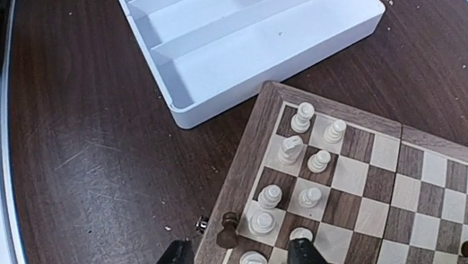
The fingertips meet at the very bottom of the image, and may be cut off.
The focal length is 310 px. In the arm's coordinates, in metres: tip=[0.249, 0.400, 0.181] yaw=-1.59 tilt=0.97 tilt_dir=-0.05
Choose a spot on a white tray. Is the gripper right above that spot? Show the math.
White tray: at (260, 14)
Going straight down, the gripper lands at: (234, 258)
Gap right in the picture: about 0.032 m
Gap up in the picture: about 0.257 m
Picture right, in the arm's axes = (cos(yaw), sin(yaw)) = (cos(-1.59), sin(-1.59)) = (-0.019, -1.000)
Picture up, in the arm's axes = (-sin(yaw), cos(yaw)) = (1.000, -0.019)
Move = gap right * picture right + gap up * picture up = 0.032 * (-0.019, -1.000) + 0.257 * (1.000, -0.019) = (0.256, -0.037) m
New position = tip + move = (0.249, 0.400) + (0.256, -0.037) = (0.505, 0.363) m
Length of the move = sqrt(0.256^2 + (-0.037)^2) = 0.259 m
Lined up (within 0.02 m)? 0.259 >= 0.02, so no
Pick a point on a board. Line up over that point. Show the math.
Board: at (409, 194)
Going straight down, the gripper lands at: (234, 258)
Gap right in the picture: about 0.157 m
Gap up in the picture: about 0.041 m
Picture right, in the arm's axes = (cos(yaw), sin(yaw)) = (cos(-1.59), sin(-1.59)) = (-0.019, -1.000)
Picture up, in the arm's axes = (-sin(yaw), cos(yaw)) = (1.000, -0.019)
Move = gap right * picture right + gap up * picture up = 0.157 * (-0.019, -1.000) + 0.041 * (1.000, -0.019) = (0.038, -0.158) m
New position = tip + move = (0.249, 0.400) + (0.038, -0.158) = (0.287, 0.242) m
Length of the move = sqrt(0.038^2 + (-0.158)^2) = 0.163 m
Lined up before the move (within 0.02 m)? 0.163 >= 0.02, so no
